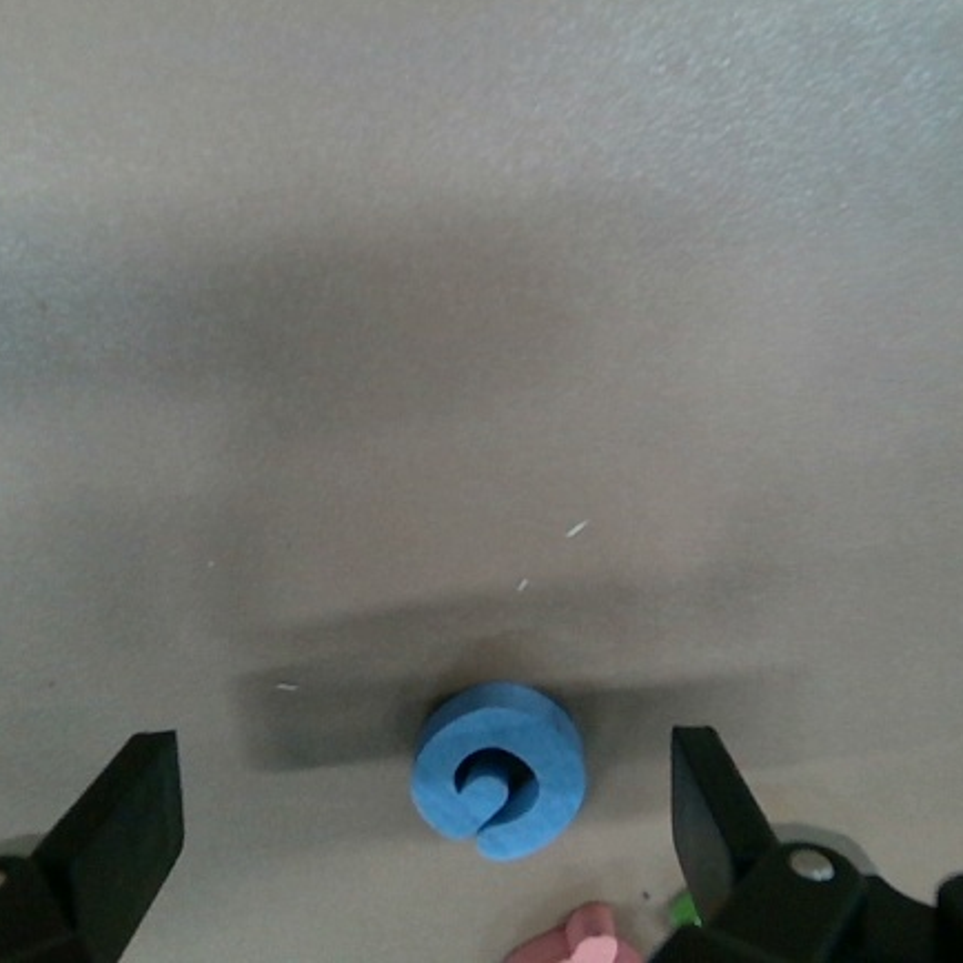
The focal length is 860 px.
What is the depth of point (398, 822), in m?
0.17
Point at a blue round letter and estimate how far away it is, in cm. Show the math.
Position in the image: (502, 771)
Edge pixels: (421, 730), (580, 806)
Span in pixels = √((580 − 421)² + (806 − 730)²) = 176 px
Physical span ≈ 3.2 cm
Depth = focal length × physical span / span in pixels = 860 × 3.2 / 176 = 15.6 cm
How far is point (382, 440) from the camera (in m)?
0.15
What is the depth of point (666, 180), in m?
0.14
